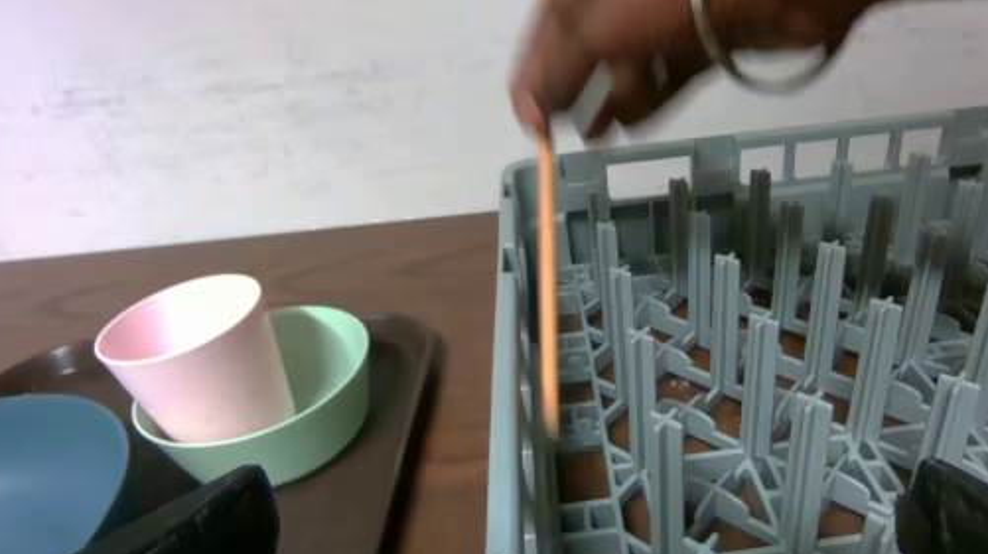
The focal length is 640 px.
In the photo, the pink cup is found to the left of the gripper.
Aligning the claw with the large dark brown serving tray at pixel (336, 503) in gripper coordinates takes 4.9 inches to the left and 6.6 inches down.
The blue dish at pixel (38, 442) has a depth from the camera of 13.4 inches.
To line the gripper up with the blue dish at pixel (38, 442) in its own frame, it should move 11.4 inches to the left and 5.8 inches down.
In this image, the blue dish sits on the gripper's left.
